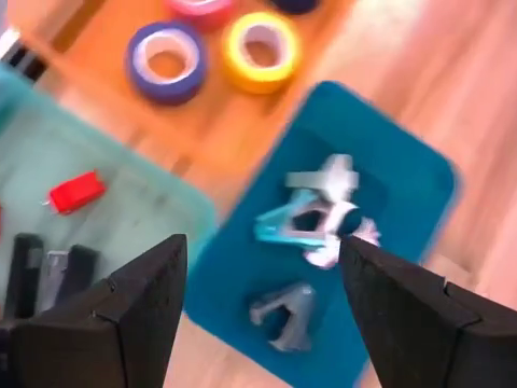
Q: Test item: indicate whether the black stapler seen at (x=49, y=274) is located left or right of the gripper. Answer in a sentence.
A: The black stapler seen at (x=49, y=274) lies to the gripper's left.
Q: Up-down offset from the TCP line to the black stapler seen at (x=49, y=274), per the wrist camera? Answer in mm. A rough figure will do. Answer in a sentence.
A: In the end effector frame, the vertical misalignment between the approach axis and the black stapler seen at (x=49, y=274) is 77 millimetres down.
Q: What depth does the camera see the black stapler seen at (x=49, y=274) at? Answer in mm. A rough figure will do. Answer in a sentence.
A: Looking through the camera, the black stapler seen at (x=49, y=274) is about 240 millimetres away.
